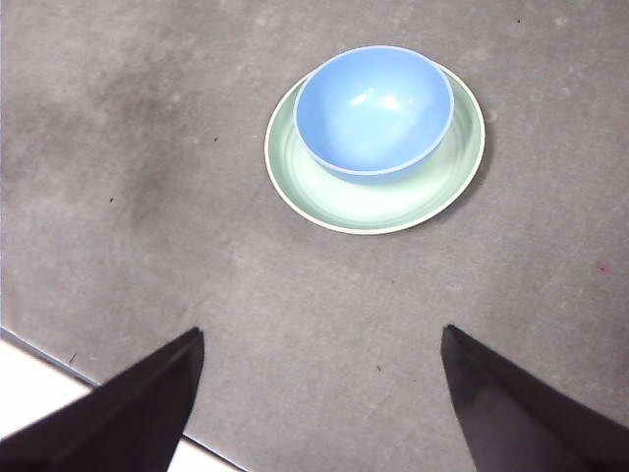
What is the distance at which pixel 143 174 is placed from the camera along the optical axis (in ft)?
1.514

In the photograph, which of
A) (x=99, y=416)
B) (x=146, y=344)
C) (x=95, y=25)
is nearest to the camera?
(x=99, y=416)

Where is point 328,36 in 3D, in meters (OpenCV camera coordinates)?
(0.007, -0.224, 0.502)

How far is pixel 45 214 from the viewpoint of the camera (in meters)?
0.460

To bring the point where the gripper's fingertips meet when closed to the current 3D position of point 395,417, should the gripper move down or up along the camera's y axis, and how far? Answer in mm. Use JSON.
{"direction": "down", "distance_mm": 106}

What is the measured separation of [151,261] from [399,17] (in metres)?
0.373

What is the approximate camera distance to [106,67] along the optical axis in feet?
1.764

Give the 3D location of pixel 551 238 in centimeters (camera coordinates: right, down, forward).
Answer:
(18.9, 0.3, 36.7)

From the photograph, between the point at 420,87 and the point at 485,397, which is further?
the point at 420,87

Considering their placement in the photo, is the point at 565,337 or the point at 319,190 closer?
the point at 565,337

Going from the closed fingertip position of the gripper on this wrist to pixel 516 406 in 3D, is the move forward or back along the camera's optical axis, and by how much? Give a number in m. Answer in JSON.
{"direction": "back", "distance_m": 0.040}

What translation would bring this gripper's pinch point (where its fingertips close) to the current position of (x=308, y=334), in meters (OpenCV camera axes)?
(-0.013, 0.053, 0.243)

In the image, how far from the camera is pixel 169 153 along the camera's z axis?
46.7cm

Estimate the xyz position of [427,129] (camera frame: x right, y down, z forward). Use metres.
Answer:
(0.096, -0.097, 0.409)

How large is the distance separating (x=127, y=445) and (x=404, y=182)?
35.2cm

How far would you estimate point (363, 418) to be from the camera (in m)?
0.334

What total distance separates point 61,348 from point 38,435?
0.379 metres

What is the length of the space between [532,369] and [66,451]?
0.332 m

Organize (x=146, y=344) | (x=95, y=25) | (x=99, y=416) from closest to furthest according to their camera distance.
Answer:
(x=99, y=416) < (x=146, y=344) < (x=95, y=25)

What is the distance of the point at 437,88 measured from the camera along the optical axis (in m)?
0.386

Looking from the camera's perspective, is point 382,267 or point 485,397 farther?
point 382,267

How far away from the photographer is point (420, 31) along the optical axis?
48.4 centimetres

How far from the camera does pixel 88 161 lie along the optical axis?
1.576ft

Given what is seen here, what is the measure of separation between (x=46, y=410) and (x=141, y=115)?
308mm

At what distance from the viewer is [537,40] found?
45.3 cm

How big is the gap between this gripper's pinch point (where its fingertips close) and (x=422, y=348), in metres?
0.245

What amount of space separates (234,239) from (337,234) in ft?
0.319
